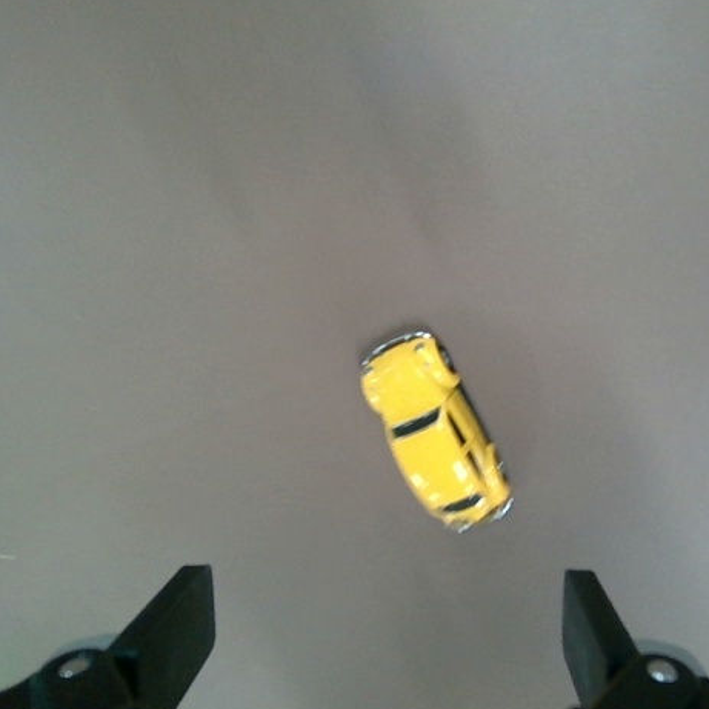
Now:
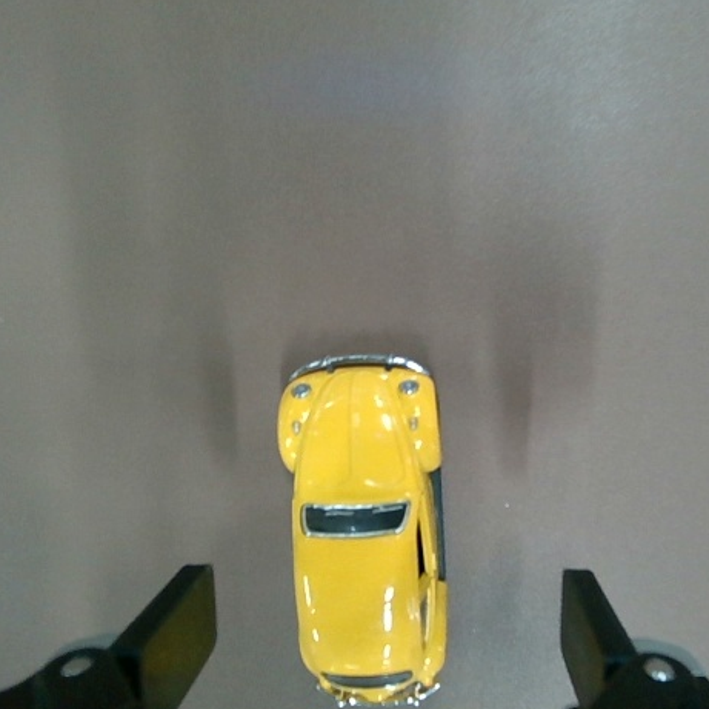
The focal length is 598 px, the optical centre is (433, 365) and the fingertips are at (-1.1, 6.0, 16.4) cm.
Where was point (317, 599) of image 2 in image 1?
[415, 471]
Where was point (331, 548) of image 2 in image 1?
[409, 443]
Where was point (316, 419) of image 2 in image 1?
[381, 381]
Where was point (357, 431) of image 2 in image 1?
[402, 380]
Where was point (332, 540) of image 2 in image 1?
[408, 438]
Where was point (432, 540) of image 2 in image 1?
[463, 423]
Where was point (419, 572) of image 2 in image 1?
[460, 442]
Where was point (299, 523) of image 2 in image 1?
[391, 437]
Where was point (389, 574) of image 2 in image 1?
[443, 447]
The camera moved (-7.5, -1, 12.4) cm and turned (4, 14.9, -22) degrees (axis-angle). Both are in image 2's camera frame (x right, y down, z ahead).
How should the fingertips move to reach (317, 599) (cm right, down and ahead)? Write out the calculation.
Match in image 1: (415, 471)
Lens distortion: small
With the camera's turn undone = (415, 471) rotated by (-4, -14.9, 22) degrees = (207, 474)
Parallax in y = 474 - 599 = -125 px
Pixels from centre = 474 - 365 = 109 px
Depth = (focal length * move down - pixels from centre * move ahead) / parallax = (598 * (-1) - 109 * 12.4) / (-125) = (-598 - 1351.6) / (-125) = -1949.6 / (-125) = 15.6 cm
Right of the camera = (x - centre x) * depth / focal length = (317 - 433) * 15.6 / 598 = -3.0 cm
Down from the camera = (y - centre y) * depth / focal length = (599 - 365) * 15.6 / 598 = 6.1 cm
From the fingertips = (right, down, depth) - fingertips = (-3.0, 6.1, 15.6) - (-1.1, 6.0, 16.4) = (-1.9, 0.1, -0.8) cm
Would closing now pinch that exact spot? yes
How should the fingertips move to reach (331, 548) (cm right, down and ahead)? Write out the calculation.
Match in image 1: (409, 443)
Lens distortion: small
With the camera's turn undone = (409, 443) rotated by (-4, -14.9, 22) degrees = (212, 444)
Parallax in x = 212 - 331 = -119 px
Pixels from centre = 212 - 433 = -221 px
Depth = (focal length * move right - pixels from centre * move ahead) / parallax = (598 * (-7.5) - (-221) * 12.4) / (-119) = (-4485 - (-2740.4)) / (-119) = -1744.6 / (-119) = 14.7 cm
Right of the camera = (x - centre x) * depth / focal length = (331 - 433) * 14.7 / 598 = -2.5 cm
Down from the camera = (y - centre y) * depth / focal length = (548 - 365) * 14.7 / 598 = 4.5 cm
From the fingertips = (right, down, depth) - fingertips = (-2.5, 4.5, 14.7) - (-1.1, 6.0, 16.4) = (-1.4, -1.5, -1.7) cm
Would closing now pinch that exact spot? maybe
